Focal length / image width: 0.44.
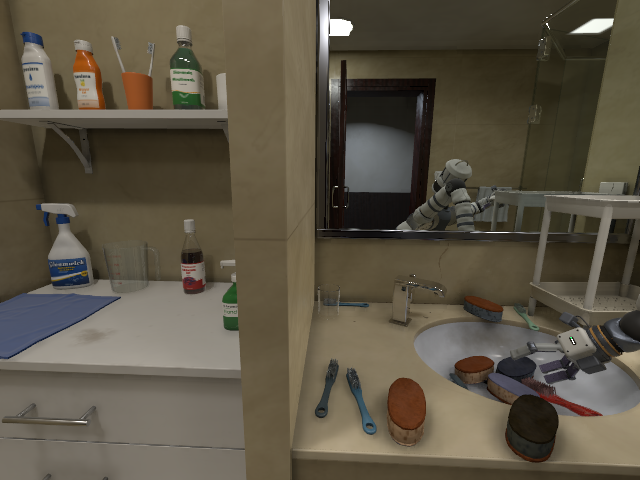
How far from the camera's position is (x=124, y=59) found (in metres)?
0.89

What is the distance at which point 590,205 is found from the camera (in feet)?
2.35

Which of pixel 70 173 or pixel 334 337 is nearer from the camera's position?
pixel 334 337

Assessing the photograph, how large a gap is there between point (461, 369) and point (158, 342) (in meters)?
0.76

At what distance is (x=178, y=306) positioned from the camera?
0.82 metres

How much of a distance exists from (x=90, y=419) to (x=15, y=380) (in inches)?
6.57

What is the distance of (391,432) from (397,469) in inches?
1.94

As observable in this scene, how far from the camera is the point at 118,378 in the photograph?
58.8cm

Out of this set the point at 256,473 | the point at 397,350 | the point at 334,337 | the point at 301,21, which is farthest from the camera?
the point at 334,337

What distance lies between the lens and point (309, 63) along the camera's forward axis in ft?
2.16

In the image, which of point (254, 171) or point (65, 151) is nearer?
point (254, 171)

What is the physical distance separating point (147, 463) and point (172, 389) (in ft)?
0.64

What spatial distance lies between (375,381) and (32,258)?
1113mm

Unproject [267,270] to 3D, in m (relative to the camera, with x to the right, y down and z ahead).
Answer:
(-0.069, 0.040, 0.391)

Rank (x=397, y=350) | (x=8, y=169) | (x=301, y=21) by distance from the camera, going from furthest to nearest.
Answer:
(x=8, y=169)
(x=397, y=350)
(x=301, y=21)

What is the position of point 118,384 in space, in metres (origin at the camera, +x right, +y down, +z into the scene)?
(-0.402, 0.288, 0.591)

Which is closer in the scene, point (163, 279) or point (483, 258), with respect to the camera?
point (483, 258)

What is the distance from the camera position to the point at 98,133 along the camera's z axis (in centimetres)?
93.4

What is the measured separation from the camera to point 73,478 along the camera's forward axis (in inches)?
25.44

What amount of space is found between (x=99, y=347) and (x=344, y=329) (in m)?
0.57

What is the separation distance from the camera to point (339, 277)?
99.6 cm

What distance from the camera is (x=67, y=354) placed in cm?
59.9

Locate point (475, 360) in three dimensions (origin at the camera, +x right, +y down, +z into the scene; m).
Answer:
(0.437, 0.339, 0.834)
